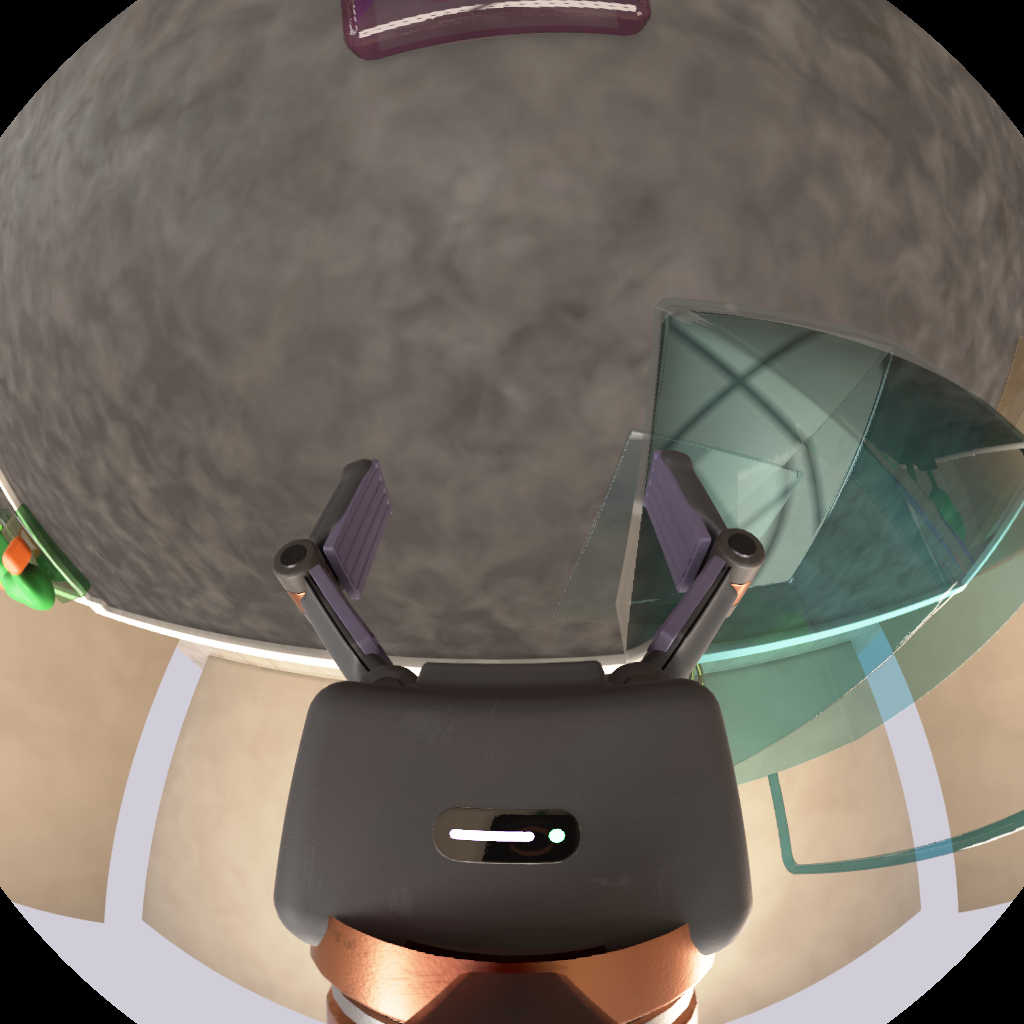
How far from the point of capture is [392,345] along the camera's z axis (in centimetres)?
18.3

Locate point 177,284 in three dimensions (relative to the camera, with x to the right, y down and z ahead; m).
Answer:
(-0.205, -0.139, 0.140)

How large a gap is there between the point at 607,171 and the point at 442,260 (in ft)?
0.297

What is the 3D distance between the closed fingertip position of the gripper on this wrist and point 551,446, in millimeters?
96

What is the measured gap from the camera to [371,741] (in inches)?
1.85

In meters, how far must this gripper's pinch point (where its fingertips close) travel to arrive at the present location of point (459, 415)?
0.093

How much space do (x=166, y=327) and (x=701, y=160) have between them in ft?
1.061

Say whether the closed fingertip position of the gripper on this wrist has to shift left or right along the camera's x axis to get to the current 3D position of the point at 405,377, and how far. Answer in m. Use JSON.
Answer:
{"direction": "left", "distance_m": 0.060}

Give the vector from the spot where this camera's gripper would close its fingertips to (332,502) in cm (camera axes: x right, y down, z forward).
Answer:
(-5.8, 0.9, -2.4)

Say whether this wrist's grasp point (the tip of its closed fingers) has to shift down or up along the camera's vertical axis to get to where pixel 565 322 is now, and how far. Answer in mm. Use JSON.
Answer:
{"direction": "up", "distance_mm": 84}

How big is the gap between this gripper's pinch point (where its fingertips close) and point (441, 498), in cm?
12.7

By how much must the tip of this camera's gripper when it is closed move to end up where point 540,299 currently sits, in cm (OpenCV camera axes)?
(1.2, -9.3, 3.2)

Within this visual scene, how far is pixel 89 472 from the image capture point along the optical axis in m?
0.228

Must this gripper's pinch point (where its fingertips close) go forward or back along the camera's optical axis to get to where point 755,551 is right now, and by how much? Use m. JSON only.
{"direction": "back", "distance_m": 0.049}

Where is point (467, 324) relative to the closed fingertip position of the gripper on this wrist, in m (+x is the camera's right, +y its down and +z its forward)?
(-0.024, -0.083, 0.041)

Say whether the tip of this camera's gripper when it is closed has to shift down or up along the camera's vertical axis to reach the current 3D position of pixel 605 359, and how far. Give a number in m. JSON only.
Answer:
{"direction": "up", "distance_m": 0.069}

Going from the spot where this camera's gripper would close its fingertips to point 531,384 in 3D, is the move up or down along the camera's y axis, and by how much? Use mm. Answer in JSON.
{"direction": "up", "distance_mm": 57}

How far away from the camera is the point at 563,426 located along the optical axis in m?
0.216

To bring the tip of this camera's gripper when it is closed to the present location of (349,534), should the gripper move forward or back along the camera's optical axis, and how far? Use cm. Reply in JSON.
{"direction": "back", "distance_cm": 3.0}

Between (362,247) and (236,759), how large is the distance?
2.950 meters
